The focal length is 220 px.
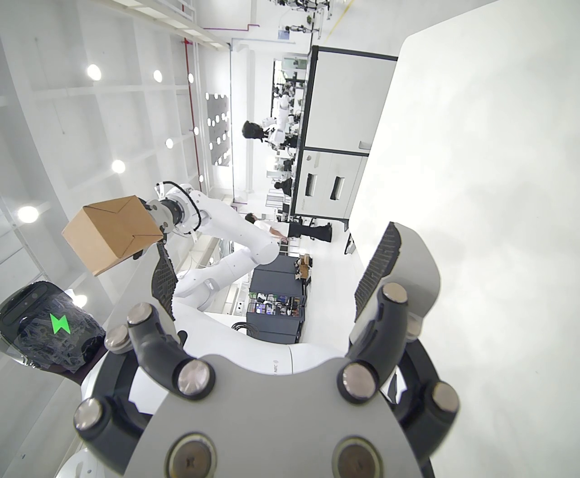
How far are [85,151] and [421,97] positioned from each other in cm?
415.5

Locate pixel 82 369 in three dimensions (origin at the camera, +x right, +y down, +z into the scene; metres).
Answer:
(-0.438, 0.311, 0.454)

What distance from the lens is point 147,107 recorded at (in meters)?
4.032

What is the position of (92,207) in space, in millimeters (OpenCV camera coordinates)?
(-247, -31, 280)

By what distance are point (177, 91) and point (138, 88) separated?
1.251 meters

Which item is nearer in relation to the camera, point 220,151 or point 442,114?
point 442,114

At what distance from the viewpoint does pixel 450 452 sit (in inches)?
10.07

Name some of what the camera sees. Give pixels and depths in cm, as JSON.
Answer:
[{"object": "carton", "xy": [110, 234], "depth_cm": 28.5}]

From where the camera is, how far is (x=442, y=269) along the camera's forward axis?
1.105 feet

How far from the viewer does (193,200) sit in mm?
523

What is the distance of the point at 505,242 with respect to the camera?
237 mm

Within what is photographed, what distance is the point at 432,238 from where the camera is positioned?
0.372m

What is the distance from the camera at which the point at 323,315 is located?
3.376 meters

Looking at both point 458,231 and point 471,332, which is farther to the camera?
point 458,231

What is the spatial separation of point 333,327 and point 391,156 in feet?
9.054

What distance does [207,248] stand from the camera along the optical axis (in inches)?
241.66

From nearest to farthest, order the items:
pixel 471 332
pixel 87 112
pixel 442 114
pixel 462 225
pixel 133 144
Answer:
pixel 471 332, pixel 462 225, pixel 442 114, pixel 87 112, pixel 133 144

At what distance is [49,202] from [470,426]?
13.632 feet
